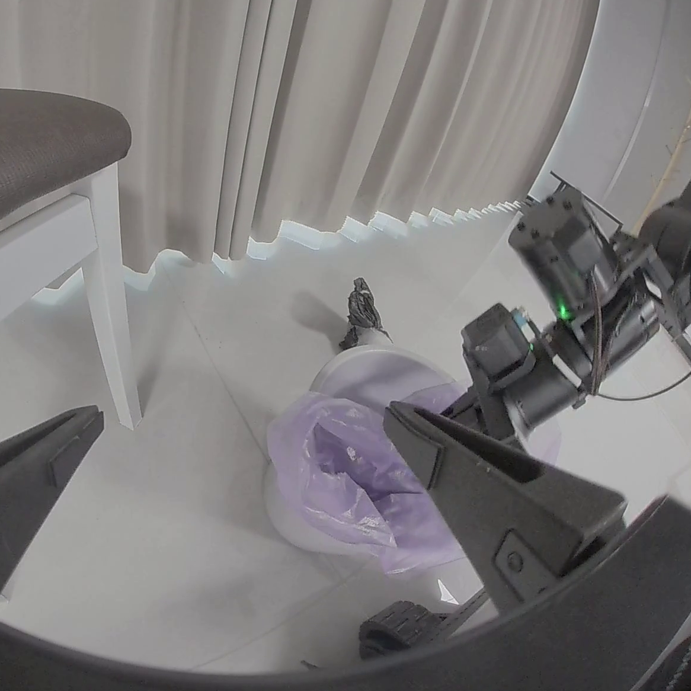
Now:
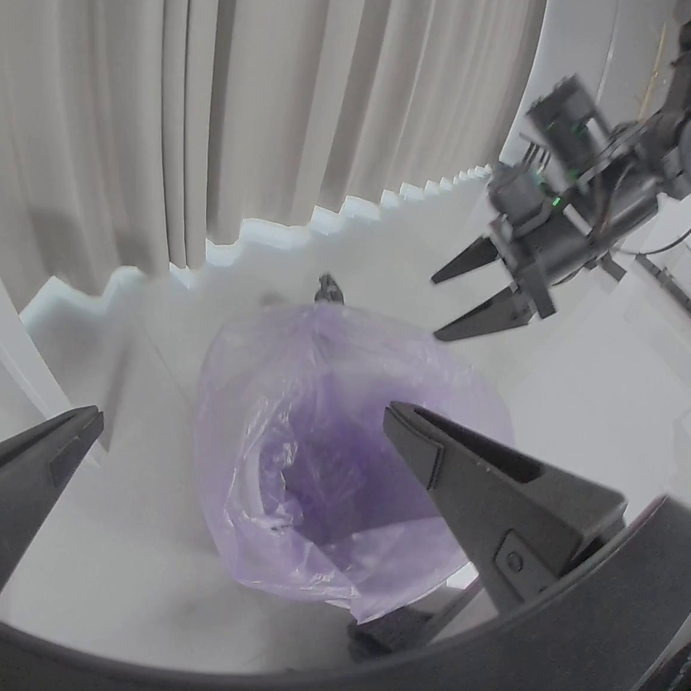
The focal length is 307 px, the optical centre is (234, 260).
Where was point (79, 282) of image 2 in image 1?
[129, 258]
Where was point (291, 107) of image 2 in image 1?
[341, 120]
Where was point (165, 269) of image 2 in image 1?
[208, 257]
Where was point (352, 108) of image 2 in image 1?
[396, 127]
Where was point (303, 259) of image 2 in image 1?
[332, 262]
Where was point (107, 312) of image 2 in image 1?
[150, 289]
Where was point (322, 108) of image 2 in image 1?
[370, 124]
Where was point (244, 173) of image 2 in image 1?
[292, 177]
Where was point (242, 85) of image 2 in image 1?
[302, 94]
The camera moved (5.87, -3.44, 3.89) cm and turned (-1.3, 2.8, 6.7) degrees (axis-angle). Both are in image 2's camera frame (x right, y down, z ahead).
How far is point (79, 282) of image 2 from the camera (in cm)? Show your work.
In image 1: (129, 258)
Lens distortion: too large to triangulate
Depth ≈ 60.3 cm
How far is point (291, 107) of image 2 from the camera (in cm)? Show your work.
In image 1: (341, 120)
Lens distortion: too large to triangulate
Depth ≈ 70.1 cm
